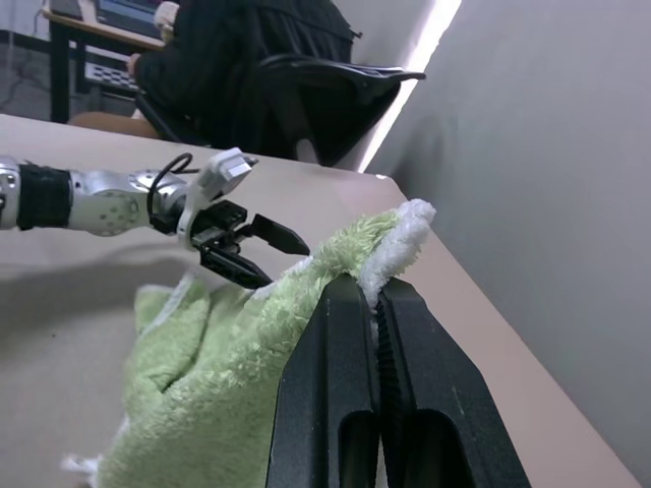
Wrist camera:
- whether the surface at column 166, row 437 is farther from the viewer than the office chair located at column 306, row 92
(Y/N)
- N
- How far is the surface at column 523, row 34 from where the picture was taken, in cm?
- 87.3 cm
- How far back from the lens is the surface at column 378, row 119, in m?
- 0.970 m
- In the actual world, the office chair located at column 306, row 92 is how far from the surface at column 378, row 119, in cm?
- 21.4 cm
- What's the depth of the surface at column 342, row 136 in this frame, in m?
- 0.960 m
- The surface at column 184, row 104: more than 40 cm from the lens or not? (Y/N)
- Y
